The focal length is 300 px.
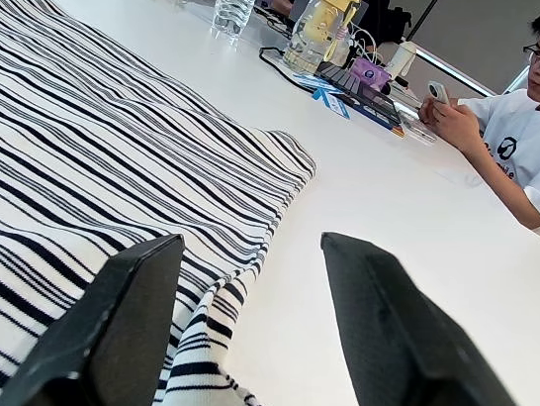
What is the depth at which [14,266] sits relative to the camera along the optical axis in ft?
0.37

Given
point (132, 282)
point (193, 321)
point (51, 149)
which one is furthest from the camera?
point (51, 149)

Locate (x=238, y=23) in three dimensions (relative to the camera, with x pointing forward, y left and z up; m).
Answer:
(0.636, 0.064, 0.364)

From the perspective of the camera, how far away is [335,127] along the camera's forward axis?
0.48 metres

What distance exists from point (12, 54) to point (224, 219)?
216mm

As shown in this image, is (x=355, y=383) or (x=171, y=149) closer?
(x=355, y=383)

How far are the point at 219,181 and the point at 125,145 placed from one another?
70 mm

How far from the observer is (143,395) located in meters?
0.07

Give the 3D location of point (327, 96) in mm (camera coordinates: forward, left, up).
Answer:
(590, -109, 200)

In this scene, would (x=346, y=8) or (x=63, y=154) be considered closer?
(x=63, y=154)

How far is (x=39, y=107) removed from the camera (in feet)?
0.66

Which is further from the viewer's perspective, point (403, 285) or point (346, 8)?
point (346, 8)

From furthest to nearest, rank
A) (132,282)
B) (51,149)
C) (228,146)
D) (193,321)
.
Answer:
(228,146), (51,149), (193,321), (132,282)

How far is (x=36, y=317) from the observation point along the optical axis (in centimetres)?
10.4

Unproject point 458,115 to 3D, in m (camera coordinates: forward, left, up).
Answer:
(0.846, -0.503, 0.233)

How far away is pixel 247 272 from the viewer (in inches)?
6.74

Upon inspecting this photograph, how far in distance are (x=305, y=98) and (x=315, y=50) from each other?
0.21 metres

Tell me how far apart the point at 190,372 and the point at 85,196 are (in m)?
0.11

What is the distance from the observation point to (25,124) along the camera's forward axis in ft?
0.59

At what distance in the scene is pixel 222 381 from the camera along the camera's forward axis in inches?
4.23

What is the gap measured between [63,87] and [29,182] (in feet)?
0.38

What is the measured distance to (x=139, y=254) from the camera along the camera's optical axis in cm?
7.3

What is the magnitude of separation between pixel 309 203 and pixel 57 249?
0.624ft
